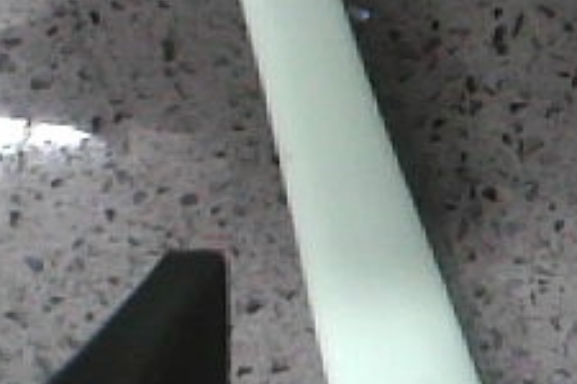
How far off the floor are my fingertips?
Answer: approximately 5.8 cm
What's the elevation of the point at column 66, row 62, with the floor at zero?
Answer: approximately 0.0 cm
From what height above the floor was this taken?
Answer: approximately 17.3 cm
